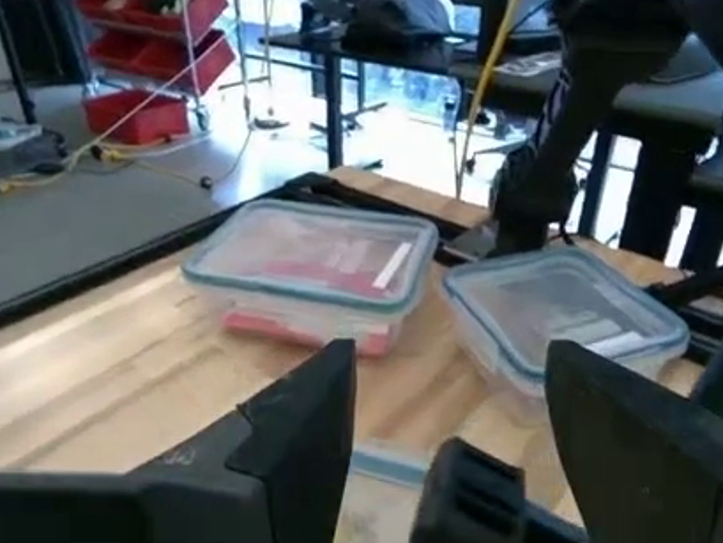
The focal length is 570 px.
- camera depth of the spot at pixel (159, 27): 153.8 in
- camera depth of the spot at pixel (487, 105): 38.2 in
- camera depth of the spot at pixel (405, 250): 25.3 in
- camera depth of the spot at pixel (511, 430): 20.4 in
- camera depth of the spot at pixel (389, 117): 155.3 in
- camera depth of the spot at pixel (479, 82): 36.6 in
